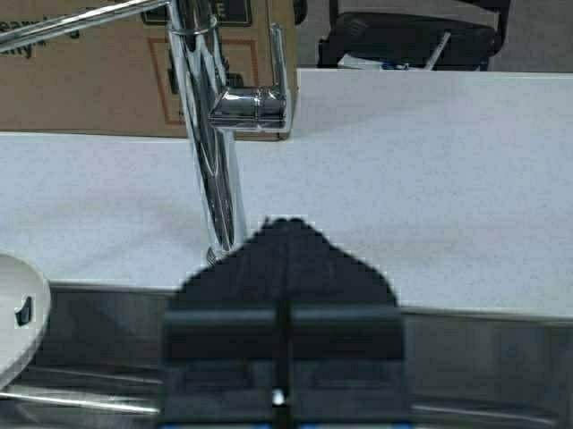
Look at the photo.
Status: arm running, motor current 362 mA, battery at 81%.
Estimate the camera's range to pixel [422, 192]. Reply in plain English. The camera depth at pixel [422, 192] is 0.677m.
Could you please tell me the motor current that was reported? The reported motor current is 362 mA.
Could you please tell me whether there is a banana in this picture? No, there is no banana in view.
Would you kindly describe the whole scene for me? A black gripper reaches in from the bottom of the view toward a pale, speckled countertop with a shiny metal fixture rising from it. A brown cardboard box stands behind the fixture, and a black chair is partly visible at the top. Below the counter's edge there is a dark, metallic-looking area, with part of a white rounded object at the left.
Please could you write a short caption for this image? Gripper facing a countertop with a chrome faucet
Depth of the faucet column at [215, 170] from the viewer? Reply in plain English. Along the camera's viewing axis, the faucet column at [215, 170] is 0.515m out.
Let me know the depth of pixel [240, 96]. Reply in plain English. In this image, the depth of pixel [240, 96] is roughly 0.478m.
